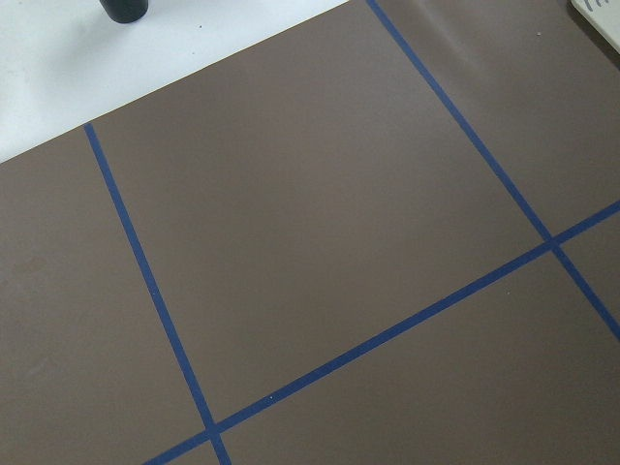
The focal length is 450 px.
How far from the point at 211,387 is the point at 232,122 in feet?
1.003

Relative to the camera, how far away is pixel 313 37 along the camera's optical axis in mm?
580

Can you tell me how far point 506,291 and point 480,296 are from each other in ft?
0.092

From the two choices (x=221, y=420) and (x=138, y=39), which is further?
(x=138, y=39)

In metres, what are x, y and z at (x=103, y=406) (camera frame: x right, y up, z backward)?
(-0.209, -0.173, -0.455)

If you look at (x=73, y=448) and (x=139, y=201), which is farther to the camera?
(x=139, y=201)

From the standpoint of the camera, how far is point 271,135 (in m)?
0.540

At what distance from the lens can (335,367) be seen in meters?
0.454

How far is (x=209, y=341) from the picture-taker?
469 millimetres

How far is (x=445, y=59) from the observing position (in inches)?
22.00

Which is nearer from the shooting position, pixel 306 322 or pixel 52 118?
pixel 306 322

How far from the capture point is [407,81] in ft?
1.809

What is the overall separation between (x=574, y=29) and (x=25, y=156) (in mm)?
699

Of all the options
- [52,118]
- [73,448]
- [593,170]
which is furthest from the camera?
[52,118]

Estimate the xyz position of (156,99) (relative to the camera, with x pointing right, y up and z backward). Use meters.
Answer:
(-0.193, 0.170, -0.564)

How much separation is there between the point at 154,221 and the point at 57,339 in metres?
0.160

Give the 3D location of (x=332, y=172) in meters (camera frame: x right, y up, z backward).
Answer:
(0.026, 0.072, -0.520)

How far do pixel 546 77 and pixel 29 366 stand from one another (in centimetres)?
67.1

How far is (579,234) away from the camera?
0.483m

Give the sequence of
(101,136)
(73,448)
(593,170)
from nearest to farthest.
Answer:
(73,448) < (593,170) < (101,136)

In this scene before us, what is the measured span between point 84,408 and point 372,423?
11.38 inches

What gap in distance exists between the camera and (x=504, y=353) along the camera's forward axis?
450mm

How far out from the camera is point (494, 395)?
1.438 feet
